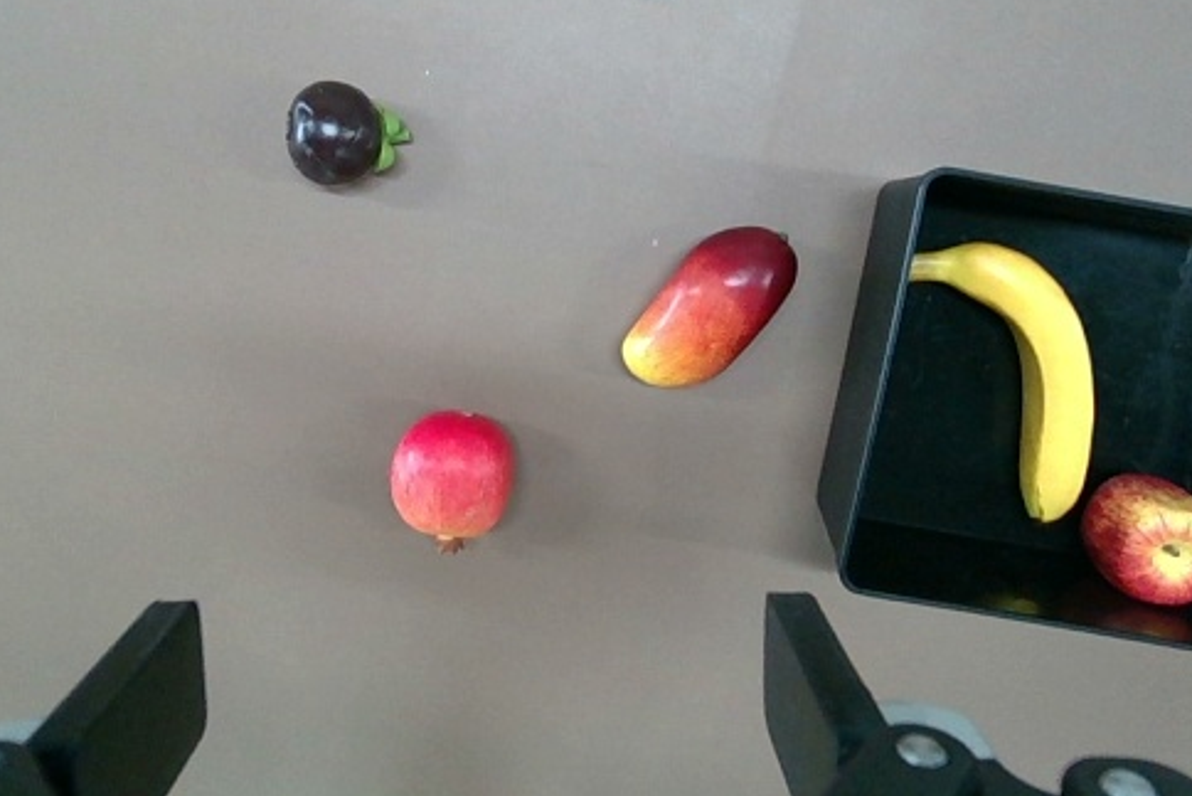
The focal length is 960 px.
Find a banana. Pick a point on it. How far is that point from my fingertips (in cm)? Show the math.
Where the fingertips would meet: at (489, 618), depth ~ 16.4 cm
Banana: at (993, 272), depth ~ 57.2 cm
Ahead = object depth - fingertip depth = 57.2 - 16.4 = 40.8 cm
Right of the fingertips ~ 27.8 cm
Down from the fingertips ~ -5.3 cm
Straight-line distance = sqrt(ahead**2 + right**2 + down**2) = sqrt(40.8**2 + 27.8**2 + (-5.3)**2) = 49.7 cm
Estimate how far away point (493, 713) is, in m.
0.652
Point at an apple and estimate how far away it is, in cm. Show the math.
Location: (1151, 536)
Edges: (1119, 590), (1184, 491)
Size in the image = sqrt((1184 - 1119)**2 + (590 - 491)**2) = 118 px
True size ~ 7.2 cm
Depth = focal length * true size / size in the image = 960 * 7.2 / 118 = 58.6 cm
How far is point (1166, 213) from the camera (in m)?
0.510
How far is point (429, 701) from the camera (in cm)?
65.2
